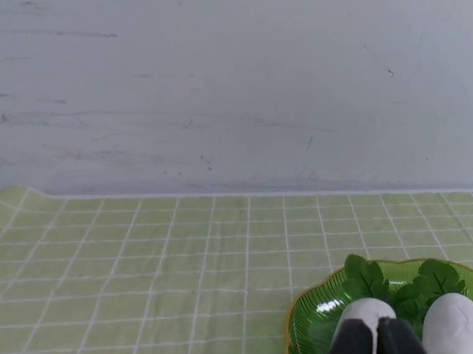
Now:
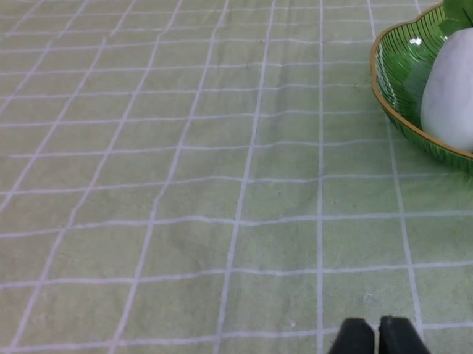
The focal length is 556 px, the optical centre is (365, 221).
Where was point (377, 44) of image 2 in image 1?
[290, 311]
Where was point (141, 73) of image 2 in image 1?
[85, 327]
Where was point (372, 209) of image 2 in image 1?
out of view
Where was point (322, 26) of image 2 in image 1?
[247, 273]
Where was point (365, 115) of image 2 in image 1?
out of view
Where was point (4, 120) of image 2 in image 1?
out of view
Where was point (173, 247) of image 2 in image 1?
out of view
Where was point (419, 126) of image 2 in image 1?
out of view
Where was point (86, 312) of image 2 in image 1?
out of view
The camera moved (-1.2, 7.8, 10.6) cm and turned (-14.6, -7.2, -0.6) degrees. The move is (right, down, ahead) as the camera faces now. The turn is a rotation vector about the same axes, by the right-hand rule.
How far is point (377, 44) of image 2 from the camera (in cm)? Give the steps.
Same point in image 1: (290, 311)
Lens distortion: small
Without the rotation = (290, 311) rotated by (14.6, 7.2, 0.6) degrees = (361, 168)
Shift in y = 168 - 44 = 124 px
Pixels from centre = 168 - 221 = -53 px
Depth = (focal length * move down - pixels from centre * move ahead) / shift = (556 * 7.8 - (-53) * 10.6) / 124 = (4336.8 - (-561.8)) / 124 = 4898.6 / 124 = 39.5 cm
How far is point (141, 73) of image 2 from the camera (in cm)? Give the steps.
Same point in image 1: (85, 327)
Lens distortion: small
Without the rotation = (85, 327) rotated by (14.6, 7.2, 0.6) degrees = (171, 180)
Shift in y = 180 - 73 = 107 px
Pixels from centre = 180 - 221 = -41 px
Depth = (focal length * move down - pixels from centre * move ahead) / shift = (556 * 7.8 - (-41) * 10.6) / 107 = (4336.8 - (-434.6)) / 107 = 4771.4 / 107 = 44.6 cm
